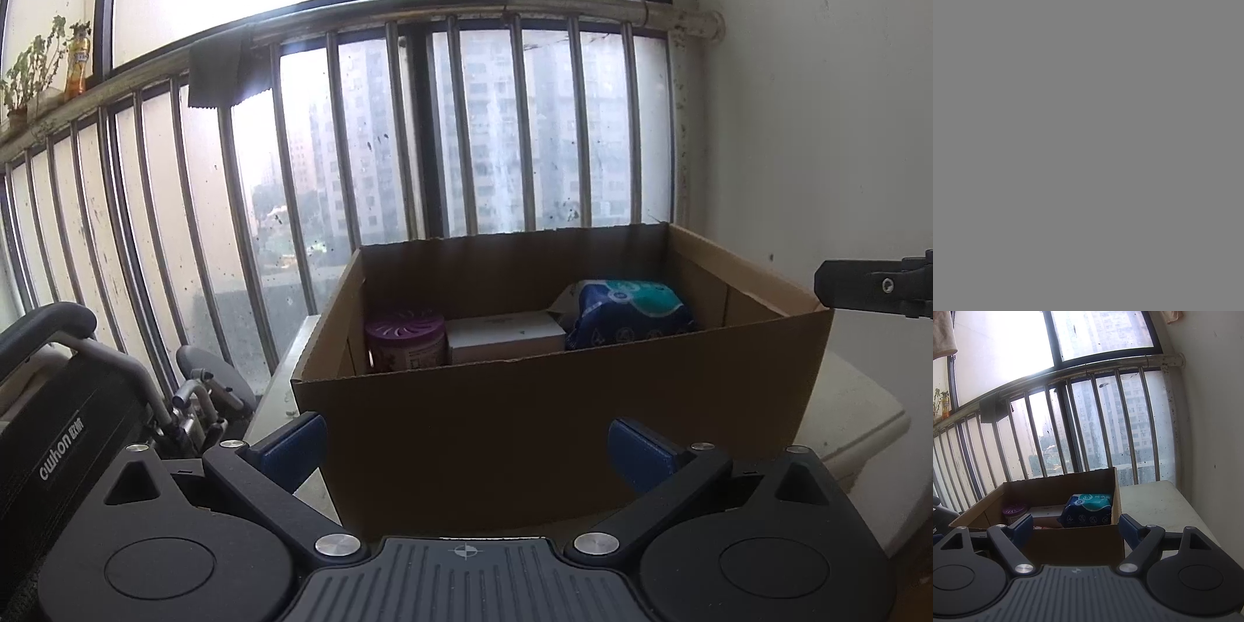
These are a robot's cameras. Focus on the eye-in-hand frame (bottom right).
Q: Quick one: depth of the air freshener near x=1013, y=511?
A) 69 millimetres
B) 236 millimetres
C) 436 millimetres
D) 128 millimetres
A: C
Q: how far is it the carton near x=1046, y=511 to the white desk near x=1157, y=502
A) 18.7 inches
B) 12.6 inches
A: B
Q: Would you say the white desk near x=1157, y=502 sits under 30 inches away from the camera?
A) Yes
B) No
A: A
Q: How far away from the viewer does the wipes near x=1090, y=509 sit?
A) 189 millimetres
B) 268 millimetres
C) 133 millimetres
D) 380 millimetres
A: D
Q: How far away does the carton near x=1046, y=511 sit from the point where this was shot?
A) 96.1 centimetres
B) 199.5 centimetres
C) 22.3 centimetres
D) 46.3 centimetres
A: D
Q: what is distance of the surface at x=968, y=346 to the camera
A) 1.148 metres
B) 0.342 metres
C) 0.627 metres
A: A
